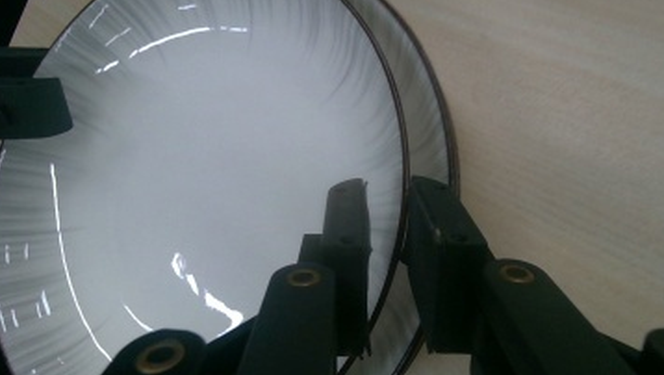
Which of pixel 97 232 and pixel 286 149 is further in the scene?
pixel 97 232

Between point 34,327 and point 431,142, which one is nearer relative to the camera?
point 431,142

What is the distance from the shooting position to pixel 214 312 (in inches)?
6.31

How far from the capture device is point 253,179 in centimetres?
15.9

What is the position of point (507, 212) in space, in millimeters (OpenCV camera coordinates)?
(61, 9, 137)

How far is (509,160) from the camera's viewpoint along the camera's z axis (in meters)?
0.138

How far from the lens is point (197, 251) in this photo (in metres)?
0.169

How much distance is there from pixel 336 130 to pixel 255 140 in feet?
0.132

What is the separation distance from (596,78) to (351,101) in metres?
0.081

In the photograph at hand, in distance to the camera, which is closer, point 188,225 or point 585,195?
point 585,195

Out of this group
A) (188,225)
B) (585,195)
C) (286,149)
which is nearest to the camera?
(585,195)

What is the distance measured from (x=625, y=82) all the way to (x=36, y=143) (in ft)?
0.758

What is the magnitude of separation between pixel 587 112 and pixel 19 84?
202 mm

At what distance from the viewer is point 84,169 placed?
0.187 metres

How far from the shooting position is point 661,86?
11.9 centimetres

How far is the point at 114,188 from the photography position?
0.615ft

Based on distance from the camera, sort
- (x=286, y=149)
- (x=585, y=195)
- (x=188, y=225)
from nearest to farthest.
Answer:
1. (x=585, y=195)
2. (x=286, y=149)
3. (x=188, y=225)

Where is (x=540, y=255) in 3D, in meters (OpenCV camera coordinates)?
(0.069, 0.022, 0.130)

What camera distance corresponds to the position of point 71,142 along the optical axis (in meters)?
0.184

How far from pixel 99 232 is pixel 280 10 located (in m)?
0.127

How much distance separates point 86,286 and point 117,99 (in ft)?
0.276

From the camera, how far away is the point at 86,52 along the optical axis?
0.174 meters

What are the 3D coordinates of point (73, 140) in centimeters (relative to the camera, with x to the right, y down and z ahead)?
(-11.6, -2.1, 18.4)
